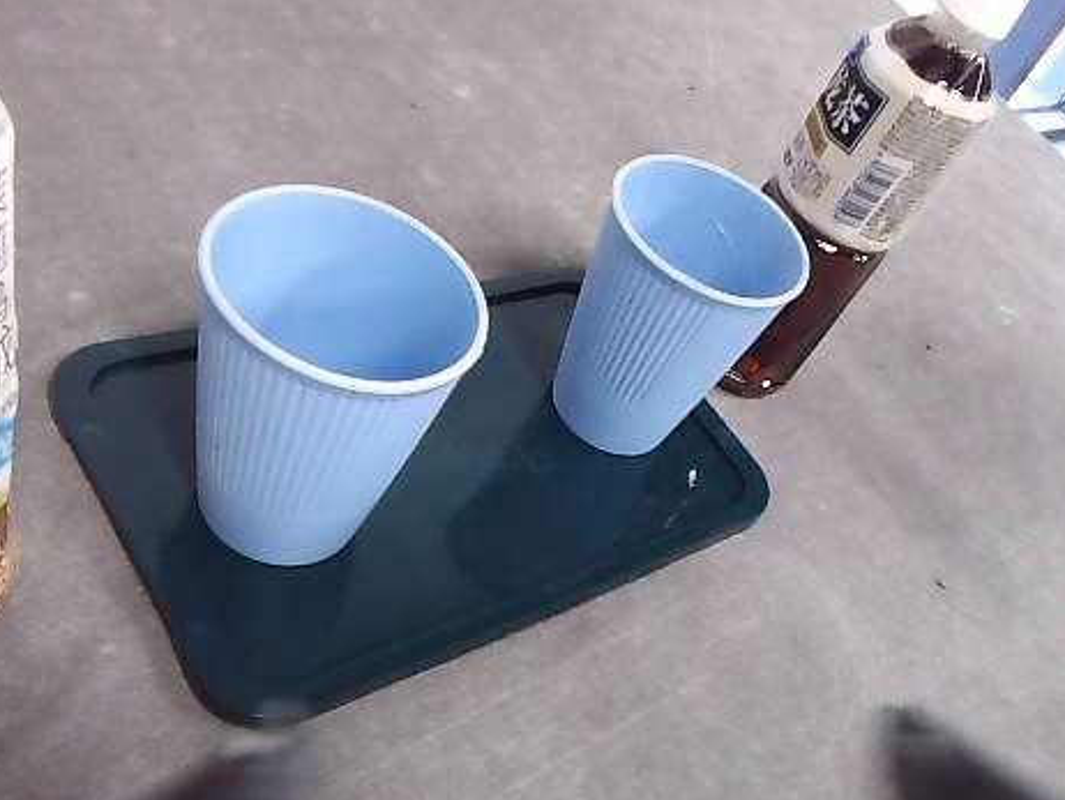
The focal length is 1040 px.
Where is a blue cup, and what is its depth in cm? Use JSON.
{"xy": [342, 328], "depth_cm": 35.0}
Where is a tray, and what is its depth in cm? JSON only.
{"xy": [508, 524], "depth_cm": 41.2}
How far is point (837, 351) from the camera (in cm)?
58.9
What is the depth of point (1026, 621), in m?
0.51
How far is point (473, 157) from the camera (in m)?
0.56
